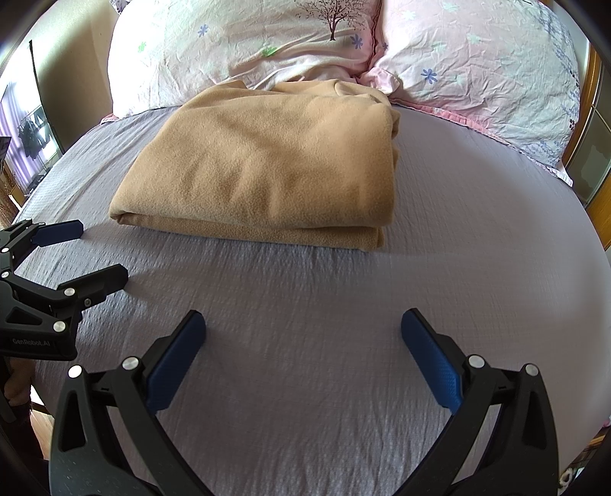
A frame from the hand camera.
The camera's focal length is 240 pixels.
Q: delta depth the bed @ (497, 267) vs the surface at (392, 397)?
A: The bed @ (497, 267) sits 4.2 centimetres further back.
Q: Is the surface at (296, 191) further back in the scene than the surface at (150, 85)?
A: No.
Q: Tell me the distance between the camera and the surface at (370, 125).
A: 11.0 centimetres or so.
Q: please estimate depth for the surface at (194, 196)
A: It's about 11.2 centimetres away.
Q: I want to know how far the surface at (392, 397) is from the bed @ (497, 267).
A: My estimate is 12.3 centimetres.
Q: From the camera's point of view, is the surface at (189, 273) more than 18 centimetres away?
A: No.
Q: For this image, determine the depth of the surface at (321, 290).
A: About 12.3 centimetres from the camera.
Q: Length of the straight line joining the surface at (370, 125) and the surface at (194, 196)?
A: They're about 10.2 centimetres apart.
